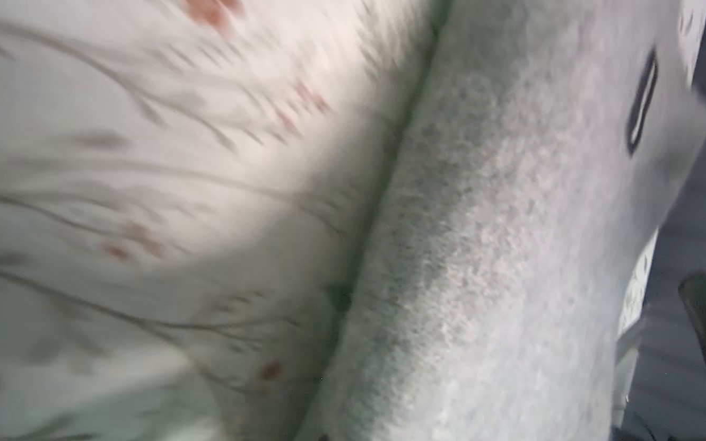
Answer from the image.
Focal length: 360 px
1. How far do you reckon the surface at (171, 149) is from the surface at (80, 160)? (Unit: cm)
1.8 centimeters
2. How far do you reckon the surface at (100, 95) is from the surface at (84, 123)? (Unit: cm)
0.7 centimeters
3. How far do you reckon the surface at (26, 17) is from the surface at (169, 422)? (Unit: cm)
9.4 centimeters
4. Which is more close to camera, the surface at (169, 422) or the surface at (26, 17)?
the surface at (26, 17)
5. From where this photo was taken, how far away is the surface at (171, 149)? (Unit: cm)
8.8 centimeters
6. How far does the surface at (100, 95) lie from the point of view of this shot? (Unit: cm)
7.8 centimeters
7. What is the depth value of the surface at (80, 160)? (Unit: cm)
7.7 centimeters
